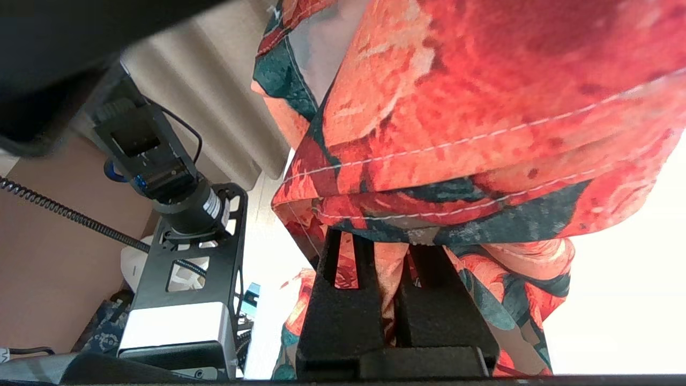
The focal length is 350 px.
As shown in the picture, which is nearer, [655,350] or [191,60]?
[655,350]

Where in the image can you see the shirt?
(482,107)

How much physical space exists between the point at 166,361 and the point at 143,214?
4.760 ft

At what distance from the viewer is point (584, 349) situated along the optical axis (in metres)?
0.307

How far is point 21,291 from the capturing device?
3.919 feet

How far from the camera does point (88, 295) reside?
1377 mm

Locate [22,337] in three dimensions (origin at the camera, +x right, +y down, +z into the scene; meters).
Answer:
(-1.111, 0.498, 1.178)

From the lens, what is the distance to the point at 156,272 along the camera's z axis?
526 mm

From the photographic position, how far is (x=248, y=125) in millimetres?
1388

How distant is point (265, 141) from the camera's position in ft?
4.834

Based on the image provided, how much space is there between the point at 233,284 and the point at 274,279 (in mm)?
59

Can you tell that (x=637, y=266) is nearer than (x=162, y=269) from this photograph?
Yes

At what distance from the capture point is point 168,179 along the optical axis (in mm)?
472

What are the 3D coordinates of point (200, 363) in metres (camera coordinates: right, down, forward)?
(-0.186, 0.221, 0.443)

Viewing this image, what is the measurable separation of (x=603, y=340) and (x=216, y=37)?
116.5 centimetres

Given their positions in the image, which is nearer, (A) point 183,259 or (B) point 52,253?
(A) point 183,259

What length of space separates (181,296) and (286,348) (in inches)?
7.31

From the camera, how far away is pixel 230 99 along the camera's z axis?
1278 millimetres
